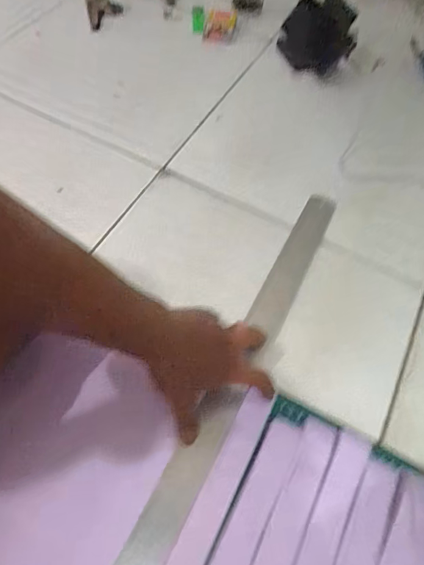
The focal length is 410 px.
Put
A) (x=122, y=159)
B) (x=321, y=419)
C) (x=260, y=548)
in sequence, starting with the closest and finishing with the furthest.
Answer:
(x=260, y=548), (x=321, y=419), (x=122, y=159)

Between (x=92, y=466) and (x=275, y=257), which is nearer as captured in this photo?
(x=92, y=466)

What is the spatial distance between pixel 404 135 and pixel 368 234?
0.715 feet

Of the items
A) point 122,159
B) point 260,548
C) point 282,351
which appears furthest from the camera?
point 122,159

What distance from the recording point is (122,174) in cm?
67.5

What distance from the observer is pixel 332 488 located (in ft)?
1.270

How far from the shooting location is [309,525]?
0.374 metres

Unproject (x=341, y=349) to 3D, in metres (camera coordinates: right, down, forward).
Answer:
(0.151, 0.079, 0.481)

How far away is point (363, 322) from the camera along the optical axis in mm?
500

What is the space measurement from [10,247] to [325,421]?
0.338 metres

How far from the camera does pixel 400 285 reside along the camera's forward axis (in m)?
0.522

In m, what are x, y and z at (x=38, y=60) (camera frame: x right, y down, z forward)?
(-0.333, -0.426, 0.795)

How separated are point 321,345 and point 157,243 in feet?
0.784

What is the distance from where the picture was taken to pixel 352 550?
0.365 metres

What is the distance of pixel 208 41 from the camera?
75.5 centimetres

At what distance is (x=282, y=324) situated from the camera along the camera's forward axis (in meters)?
0.486

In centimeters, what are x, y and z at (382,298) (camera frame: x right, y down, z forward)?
(21.1, 1.9, 51.5)

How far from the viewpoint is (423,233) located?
0.553m

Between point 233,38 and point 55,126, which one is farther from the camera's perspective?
point 233,38

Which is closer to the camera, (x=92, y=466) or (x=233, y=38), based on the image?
(x=92, y=466)

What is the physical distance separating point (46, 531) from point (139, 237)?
0.332 metres

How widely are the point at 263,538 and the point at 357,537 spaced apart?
0.084m

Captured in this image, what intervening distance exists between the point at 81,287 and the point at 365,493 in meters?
0.318
